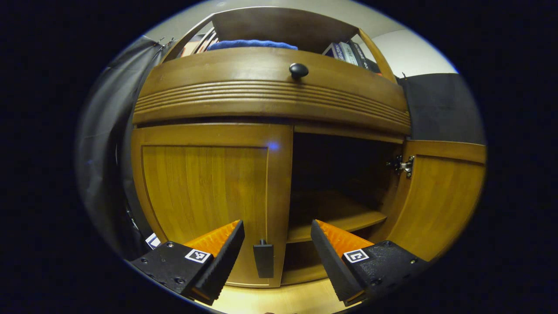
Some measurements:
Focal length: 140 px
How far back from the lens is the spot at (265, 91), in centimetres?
about 15.7 cm
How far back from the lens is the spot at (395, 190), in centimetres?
about 23.6 cm
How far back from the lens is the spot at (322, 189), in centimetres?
about 50.1 cm
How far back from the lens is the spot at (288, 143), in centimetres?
about 17.4 cm
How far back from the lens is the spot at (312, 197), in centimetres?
about 42.0 cm
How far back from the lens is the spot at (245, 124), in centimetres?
about 16.4 cm
